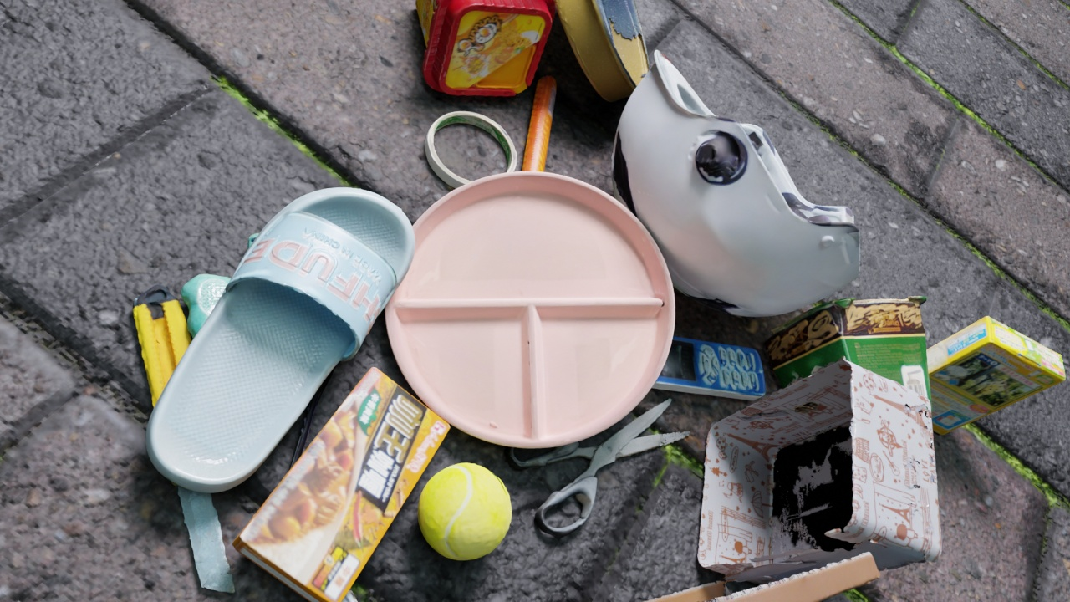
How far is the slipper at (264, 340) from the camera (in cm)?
52.2
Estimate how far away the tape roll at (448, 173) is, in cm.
71.3
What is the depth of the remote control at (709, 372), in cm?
69.2
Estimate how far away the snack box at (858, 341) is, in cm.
70.2
